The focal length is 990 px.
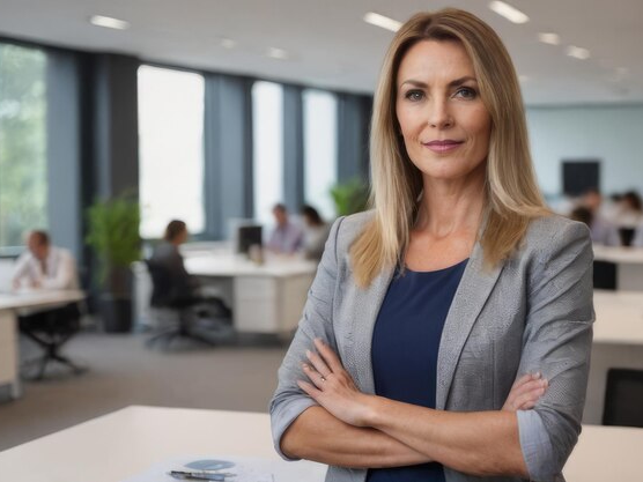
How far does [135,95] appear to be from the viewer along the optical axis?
12.8 metres

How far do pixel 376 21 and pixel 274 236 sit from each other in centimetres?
376

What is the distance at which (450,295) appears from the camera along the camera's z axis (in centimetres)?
173

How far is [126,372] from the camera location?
29.5 feet

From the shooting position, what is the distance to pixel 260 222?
1651cm

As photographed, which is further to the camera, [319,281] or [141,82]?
[141,82]

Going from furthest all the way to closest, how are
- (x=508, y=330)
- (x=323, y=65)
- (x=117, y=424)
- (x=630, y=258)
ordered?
1. (x=323, y=65)
2. (x=630, y=258)
3. (x=117, y=424)
4. (x=508, y=330)

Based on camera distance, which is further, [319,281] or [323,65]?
[323,65]

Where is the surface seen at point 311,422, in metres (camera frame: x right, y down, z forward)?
(-0.02, 0.34, 1.86)

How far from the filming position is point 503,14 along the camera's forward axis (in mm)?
9974

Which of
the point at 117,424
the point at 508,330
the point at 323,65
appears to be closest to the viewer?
the point at 508,330

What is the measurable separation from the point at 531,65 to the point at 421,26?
45.4 feet

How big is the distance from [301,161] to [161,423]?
47.9ft

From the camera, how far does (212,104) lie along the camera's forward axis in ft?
49.7

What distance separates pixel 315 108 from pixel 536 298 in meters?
17.1

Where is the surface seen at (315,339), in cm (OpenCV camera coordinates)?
(-1, 19, 192)

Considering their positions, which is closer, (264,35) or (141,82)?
(264,35)

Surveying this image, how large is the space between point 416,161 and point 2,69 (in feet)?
34.5

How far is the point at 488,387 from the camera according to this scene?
1695 mm

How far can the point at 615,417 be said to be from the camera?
331cm

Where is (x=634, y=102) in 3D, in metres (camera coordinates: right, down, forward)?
(7.36, -3.27, 23.24)

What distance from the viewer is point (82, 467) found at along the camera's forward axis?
2596 millimetres

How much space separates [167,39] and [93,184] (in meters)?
2.18
